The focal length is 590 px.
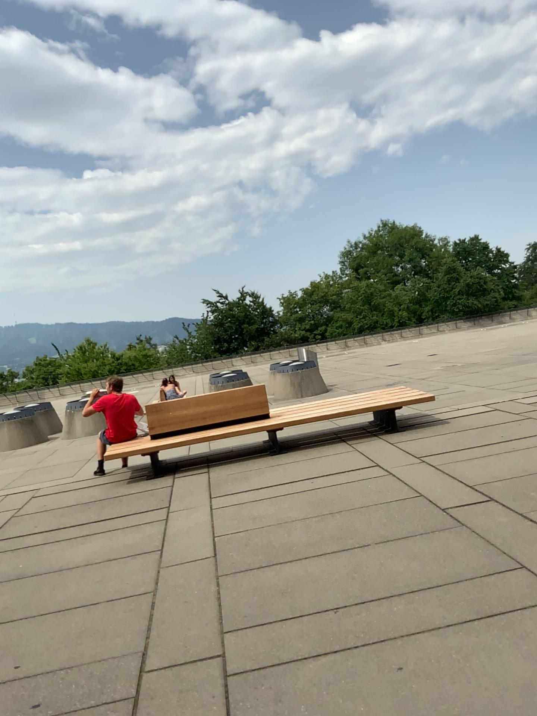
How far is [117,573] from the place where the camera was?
161 inches

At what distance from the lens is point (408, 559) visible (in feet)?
11.8

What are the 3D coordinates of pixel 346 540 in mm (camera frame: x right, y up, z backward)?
(528, -1256, -4055)

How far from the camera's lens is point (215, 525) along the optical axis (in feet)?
15.7

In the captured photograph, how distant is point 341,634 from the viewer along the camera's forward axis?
2.87m

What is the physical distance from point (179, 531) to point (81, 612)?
4.16 feet

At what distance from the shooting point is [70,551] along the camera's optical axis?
15.4 ft

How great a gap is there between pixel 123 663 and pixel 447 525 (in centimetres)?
224

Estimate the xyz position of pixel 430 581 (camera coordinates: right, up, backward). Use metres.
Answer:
(0.89, -1.24, -3.27)

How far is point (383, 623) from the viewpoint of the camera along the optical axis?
2.91m

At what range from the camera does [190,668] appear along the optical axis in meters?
2.79

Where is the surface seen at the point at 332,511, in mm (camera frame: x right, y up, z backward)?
(498, -1228, -4676)

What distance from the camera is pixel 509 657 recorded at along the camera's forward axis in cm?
248

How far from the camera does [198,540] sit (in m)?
4.51
